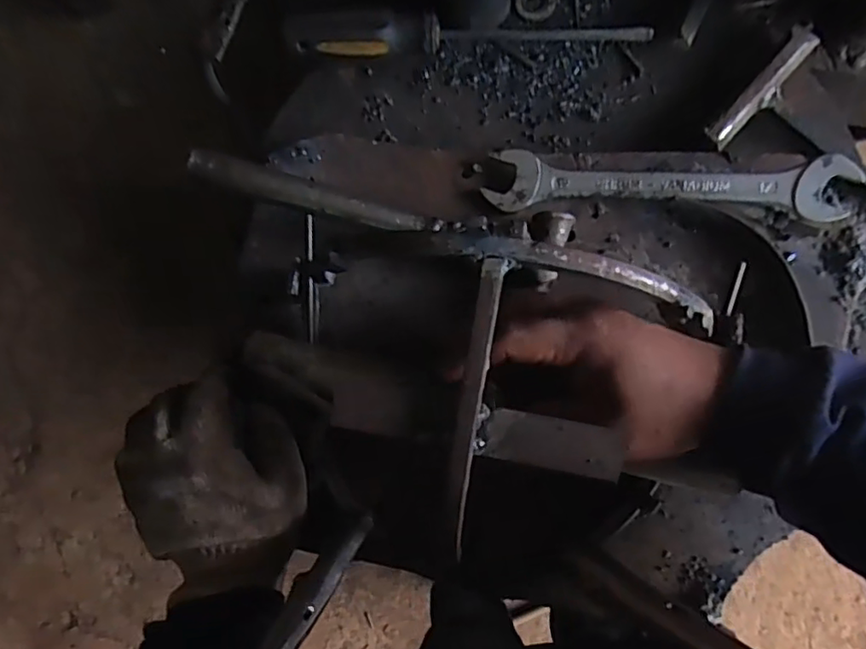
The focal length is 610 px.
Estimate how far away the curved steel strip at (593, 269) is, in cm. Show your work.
Opposite edges: (434, 235), (713, 322)
Actual size: about 13.7 cm
Size in the image = sqrt((713 - 434)^2 + (322 - 235)^2) = 292 px
Distance from the camera = focal length * actual size / size in the image = 610 * 13.7 / 292 = 28.6 cm
